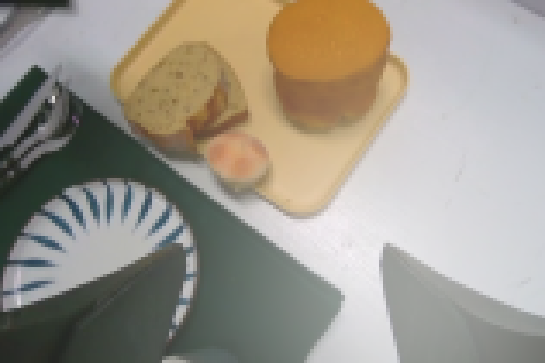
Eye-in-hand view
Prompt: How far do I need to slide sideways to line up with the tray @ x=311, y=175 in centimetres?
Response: right: 2.0 cm

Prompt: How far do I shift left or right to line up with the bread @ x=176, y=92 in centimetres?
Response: left: 12.1 cm

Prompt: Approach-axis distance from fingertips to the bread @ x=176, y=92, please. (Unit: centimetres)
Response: about 25.3 cm

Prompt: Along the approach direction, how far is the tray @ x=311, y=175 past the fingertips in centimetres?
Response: about 19.6 cm

